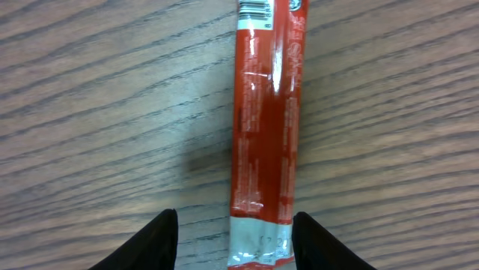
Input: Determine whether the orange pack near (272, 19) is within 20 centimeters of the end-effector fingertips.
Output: Yes
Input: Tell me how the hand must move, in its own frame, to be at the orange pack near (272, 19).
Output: Right 1.4 centimeters, up 7.3 centimeters, forward 3.8 centimeters
